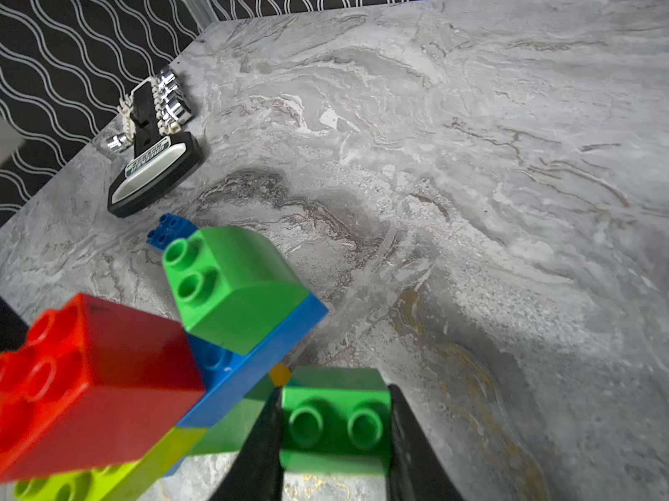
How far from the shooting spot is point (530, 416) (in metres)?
0.14

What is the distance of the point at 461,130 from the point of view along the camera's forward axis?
0.25m

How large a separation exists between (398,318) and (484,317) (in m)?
0.05

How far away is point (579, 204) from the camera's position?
0.18 m

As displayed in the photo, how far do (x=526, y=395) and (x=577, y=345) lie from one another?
0.04 m

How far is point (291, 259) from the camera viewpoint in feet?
0.79

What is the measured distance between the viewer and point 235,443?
136 millimetres

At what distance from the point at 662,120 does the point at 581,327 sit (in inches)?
6.28

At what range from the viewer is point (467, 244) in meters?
0.20

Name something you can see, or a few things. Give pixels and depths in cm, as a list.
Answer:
- green two-stud brick [335, 428]: 8.1 cm

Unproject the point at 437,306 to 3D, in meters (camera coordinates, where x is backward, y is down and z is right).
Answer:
(-0.184, 0.034, 0.067)

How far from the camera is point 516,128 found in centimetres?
22.8

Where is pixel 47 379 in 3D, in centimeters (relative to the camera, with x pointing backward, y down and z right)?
(-6.6, 2.8, -6.7)

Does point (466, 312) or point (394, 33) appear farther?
point (394, 33)

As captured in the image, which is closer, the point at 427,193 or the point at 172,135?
the point at 427,193

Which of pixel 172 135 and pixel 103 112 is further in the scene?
pixel 103 112

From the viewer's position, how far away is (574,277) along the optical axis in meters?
0.17

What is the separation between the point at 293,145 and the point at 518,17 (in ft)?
0.88
